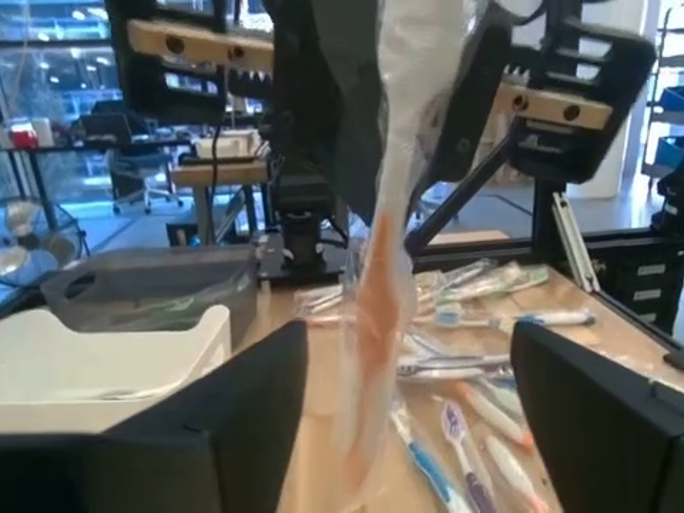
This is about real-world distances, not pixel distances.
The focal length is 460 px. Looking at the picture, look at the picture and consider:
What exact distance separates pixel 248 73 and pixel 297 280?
49.3 centimetres

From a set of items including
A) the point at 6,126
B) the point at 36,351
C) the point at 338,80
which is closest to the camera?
the point at 338,80

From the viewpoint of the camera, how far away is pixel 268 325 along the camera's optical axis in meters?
0.545

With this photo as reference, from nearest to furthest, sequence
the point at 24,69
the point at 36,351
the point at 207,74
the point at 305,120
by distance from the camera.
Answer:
1. the point at 305,120
2. the point at 207,74
3. the point at 36,351
4. the point at 24,69

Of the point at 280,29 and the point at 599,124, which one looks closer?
the point at 280,29

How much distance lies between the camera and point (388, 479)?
12.27 inches

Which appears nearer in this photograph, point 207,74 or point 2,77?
point 207,74

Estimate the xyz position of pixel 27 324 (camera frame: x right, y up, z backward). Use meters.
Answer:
(-0.276, -0.060, -0.425)

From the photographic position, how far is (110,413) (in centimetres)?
28.9

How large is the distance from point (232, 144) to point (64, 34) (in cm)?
297.4

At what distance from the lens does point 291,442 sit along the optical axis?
0.297 feet

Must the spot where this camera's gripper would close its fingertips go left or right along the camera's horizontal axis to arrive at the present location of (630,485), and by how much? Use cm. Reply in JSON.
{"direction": "right", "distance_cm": 2.3}

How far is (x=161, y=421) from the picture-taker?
6.1cm

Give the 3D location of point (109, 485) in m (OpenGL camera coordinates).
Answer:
(-0.018, -0.018, -0.037)

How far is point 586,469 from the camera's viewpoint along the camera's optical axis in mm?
74

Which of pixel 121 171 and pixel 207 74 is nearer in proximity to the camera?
pixel 207 74

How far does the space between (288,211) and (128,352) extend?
27.9cm

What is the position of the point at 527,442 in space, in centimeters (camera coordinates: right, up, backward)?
(13.9, -13.9, -33.2)

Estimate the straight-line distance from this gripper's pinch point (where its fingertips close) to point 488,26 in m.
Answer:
0.096

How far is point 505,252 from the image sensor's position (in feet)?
2.223

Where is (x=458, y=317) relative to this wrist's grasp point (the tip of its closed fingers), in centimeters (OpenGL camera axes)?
(11.6, -5.0, -41.4)

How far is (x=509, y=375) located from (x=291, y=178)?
1.177ft

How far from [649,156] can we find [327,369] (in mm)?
4705

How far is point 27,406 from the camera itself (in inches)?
11.47

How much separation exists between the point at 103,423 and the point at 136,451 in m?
0.294

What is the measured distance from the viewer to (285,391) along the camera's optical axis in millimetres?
84

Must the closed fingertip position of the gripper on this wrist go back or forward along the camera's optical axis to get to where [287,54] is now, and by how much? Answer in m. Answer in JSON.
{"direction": "forward", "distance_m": 0.038}
